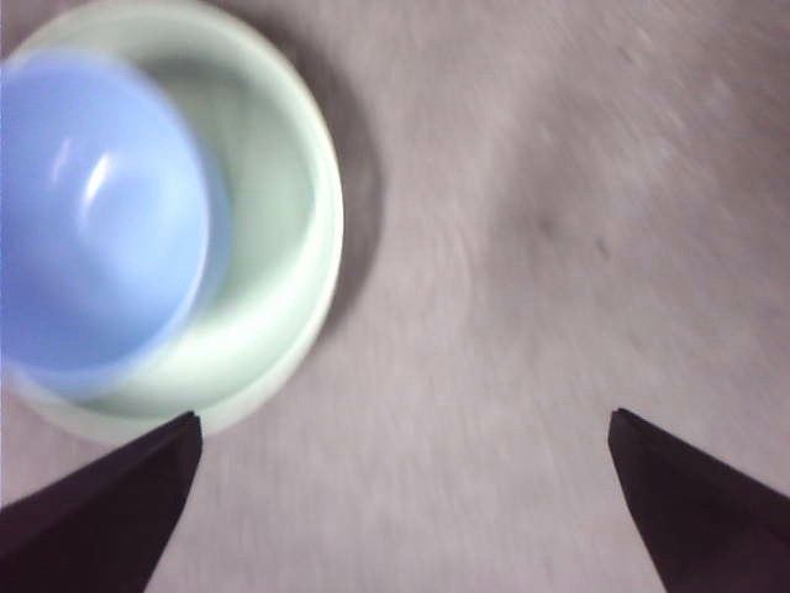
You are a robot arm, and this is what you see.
Tool tip moves 10 inches along its heading. Still short of the plate seen at (277, 246) afterwards? Answer: no
Teleop check: in the wrist view, should I jog up or down to line up with the bowl seen at (93, 210), and how far? Give it in inches. Digits only. Use signs: + is down. Answer: -0.5
If the gripper were to line up with the plate seen at (277, 246), would it shift left or right? Answer: left
what sideways move puts the gripper in line with the bowl seen at (93, 210)? Give it in inches. Digits only. Positive means right. Answer: -6.0
